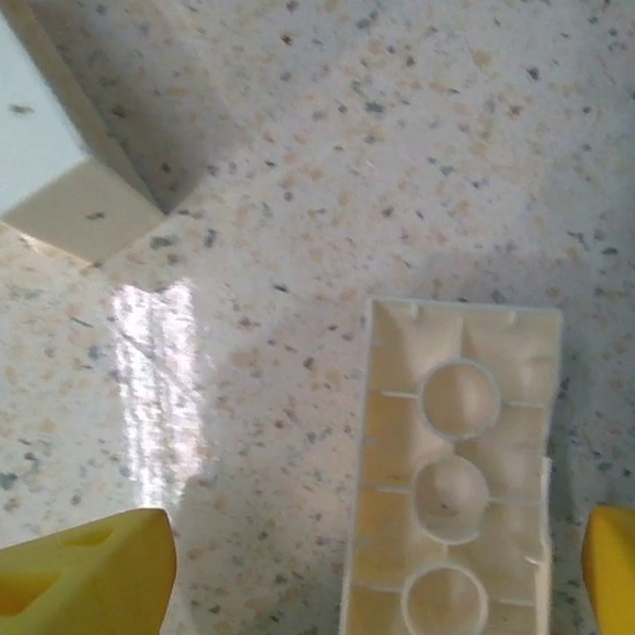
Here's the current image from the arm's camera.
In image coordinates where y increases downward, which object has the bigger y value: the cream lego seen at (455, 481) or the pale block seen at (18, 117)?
the cream lego
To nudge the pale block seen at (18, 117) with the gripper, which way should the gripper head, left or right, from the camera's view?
left
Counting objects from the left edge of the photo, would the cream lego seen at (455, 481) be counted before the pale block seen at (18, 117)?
no
